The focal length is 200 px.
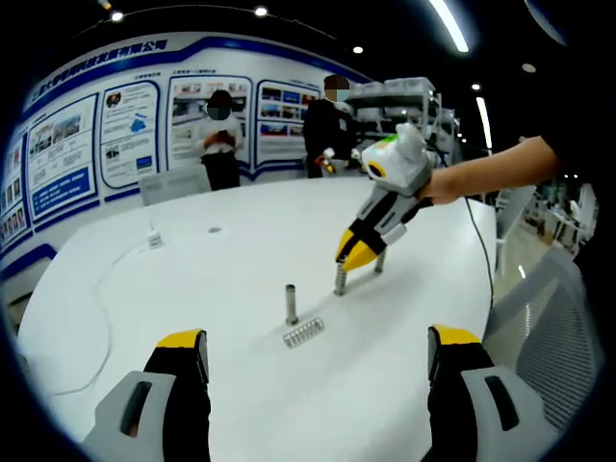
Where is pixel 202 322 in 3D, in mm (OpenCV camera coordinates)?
(-148, 116, 226)

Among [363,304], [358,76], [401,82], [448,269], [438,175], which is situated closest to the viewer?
[438,175]

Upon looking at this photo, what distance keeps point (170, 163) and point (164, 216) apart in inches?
56.53

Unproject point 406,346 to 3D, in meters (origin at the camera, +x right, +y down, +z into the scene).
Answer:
(0.113, 0.135, 0.203)

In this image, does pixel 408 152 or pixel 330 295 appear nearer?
pixel 408 152

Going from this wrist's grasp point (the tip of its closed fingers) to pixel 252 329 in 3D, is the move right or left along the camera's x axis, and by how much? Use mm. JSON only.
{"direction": "left", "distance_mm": 80}

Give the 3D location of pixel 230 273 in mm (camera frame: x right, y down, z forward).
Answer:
(-147, 67, 335)

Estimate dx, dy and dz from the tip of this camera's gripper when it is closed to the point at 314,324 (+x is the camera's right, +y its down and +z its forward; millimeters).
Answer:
(-3, 52, 122)

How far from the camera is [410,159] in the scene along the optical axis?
0.668ft

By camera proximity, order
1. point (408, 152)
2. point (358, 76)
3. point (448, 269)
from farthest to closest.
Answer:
point (358, 76) > point (448, 269) > point (408, 152)

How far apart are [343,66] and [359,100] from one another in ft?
2.361

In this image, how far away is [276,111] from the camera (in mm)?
2092

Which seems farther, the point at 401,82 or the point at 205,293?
the point at 401,82

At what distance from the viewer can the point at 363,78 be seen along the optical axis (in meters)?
2.636

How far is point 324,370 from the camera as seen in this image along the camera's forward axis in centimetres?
18.2

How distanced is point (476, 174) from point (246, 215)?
1.979 ft

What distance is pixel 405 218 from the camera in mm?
233

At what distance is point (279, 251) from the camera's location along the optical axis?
1.364ft

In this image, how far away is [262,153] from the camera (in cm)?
220.9

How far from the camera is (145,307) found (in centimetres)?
22.4

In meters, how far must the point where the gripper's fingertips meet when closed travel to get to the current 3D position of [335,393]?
0.105

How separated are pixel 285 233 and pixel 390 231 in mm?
311

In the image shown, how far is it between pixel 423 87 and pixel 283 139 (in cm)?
181.9

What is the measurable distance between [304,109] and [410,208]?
2.640m

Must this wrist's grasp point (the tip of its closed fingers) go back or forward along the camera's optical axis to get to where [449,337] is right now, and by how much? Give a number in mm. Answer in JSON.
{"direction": "back", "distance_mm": 37}

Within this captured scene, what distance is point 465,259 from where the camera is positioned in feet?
1.307

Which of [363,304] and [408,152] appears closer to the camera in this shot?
[408,152]
